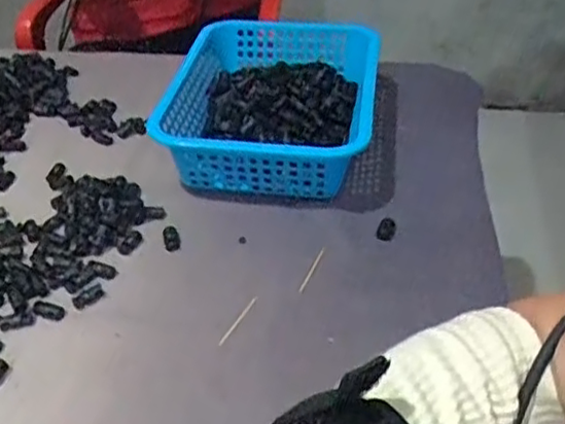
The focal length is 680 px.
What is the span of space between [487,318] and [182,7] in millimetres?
819

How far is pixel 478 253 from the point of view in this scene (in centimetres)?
147.8

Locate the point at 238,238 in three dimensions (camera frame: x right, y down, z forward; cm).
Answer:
(-4.3, 2.5, 65.1)

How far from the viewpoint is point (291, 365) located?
0.545 m

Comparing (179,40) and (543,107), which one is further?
(543,107)

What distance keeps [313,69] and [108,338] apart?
0.386 m

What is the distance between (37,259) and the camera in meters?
0.621

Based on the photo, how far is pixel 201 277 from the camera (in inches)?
24.05

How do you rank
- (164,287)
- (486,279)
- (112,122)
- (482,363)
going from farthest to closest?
(486,279)
(112,122)
(164,287)
(482,363)

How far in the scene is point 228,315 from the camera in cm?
57.0

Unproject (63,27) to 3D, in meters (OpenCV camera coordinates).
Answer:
(-0.403, -0.339, 1.224)

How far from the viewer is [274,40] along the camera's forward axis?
87.4 centimetres

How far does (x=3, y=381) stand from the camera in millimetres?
518

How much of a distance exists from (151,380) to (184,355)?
1.30 inches

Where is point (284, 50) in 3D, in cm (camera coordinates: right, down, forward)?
(0.2, -20.8, 87.6)

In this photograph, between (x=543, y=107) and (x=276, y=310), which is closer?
(x=276, y=310)

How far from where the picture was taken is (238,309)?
574 mm

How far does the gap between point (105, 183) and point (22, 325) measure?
0.197 meters

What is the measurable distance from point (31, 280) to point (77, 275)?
1.63 inches

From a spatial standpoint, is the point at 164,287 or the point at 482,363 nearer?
the point at 482,363

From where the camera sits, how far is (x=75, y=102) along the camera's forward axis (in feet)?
2.782

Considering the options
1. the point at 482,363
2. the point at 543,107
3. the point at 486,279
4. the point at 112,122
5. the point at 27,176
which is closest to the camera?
the point at 482,363

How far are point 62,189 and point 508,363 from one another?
538 mm
